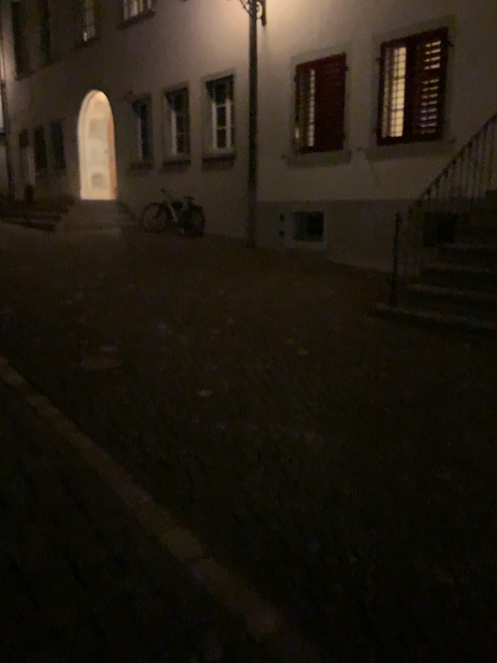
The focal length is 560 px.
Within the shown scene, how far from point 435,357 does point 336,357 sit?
85 cm

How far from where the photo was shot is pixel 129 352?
453 cm

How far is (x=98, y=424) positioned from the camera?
3246 mm

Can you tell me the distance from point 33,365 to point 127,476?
1.81 m

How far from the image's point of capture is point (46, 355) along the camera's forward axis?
4.41 m

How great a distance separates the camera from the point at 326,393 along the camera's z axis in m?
3.86

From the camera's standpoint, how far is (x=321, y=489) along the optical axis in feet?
8.90

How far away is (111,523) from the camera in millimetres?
2369

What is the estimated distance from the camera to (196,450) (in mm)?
3027

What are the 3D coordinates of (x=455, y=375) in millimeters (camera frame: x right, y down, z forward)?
(1605, 396, 4301)

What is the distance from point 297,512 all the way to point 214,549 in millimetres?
453

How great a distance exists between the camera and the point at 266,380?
403 cm

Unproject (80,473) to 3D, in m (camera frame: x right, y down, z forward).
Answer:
(-0.82, 0.73, 2.72)

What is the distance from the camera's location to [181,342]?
4859 millimetres

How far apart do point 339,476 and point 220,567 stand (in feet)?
2.98

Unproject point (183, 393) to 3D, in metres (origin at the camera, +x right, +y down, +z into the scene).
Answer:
(-0.43, 0.47, 3.75)
